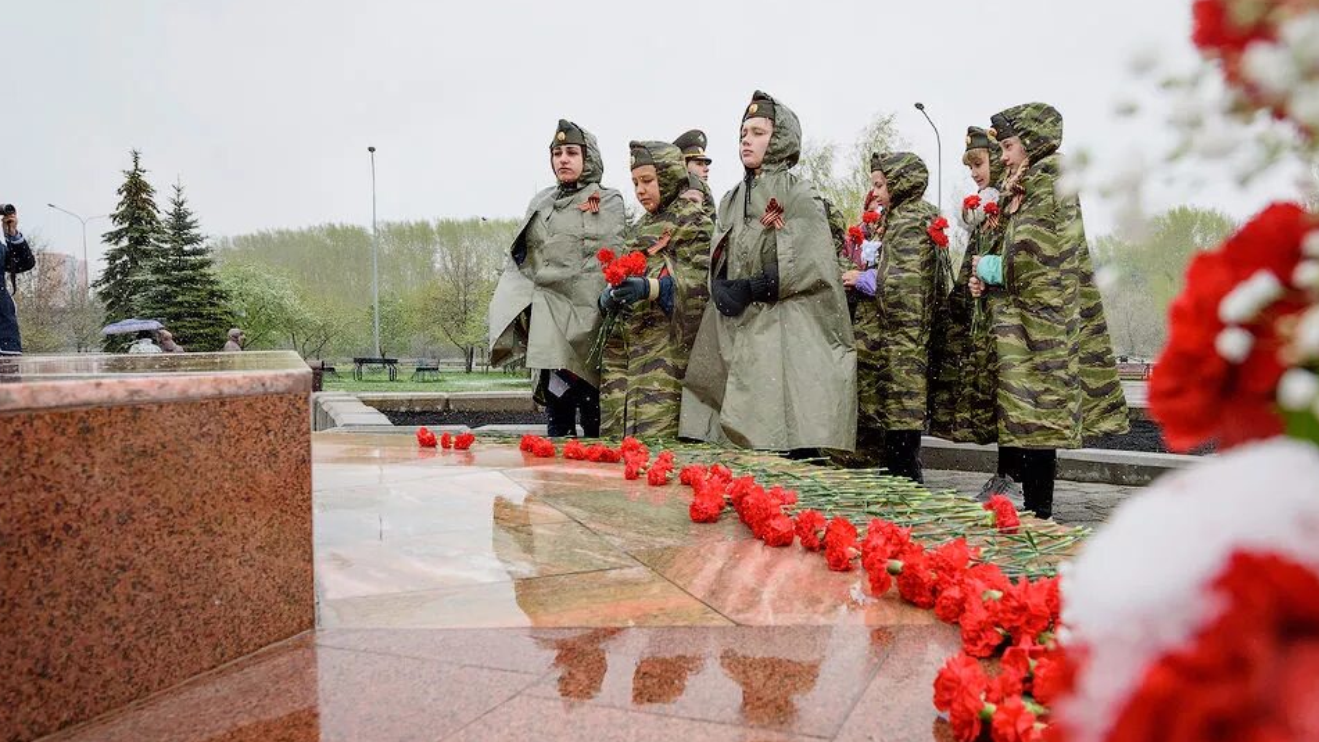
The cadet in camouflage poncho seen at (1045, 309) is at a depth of 3.67 m.
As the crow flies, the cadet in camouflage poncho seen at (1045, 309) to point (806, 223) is 0.96 m.
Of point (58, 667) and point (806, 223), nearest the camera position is point (58, 667).
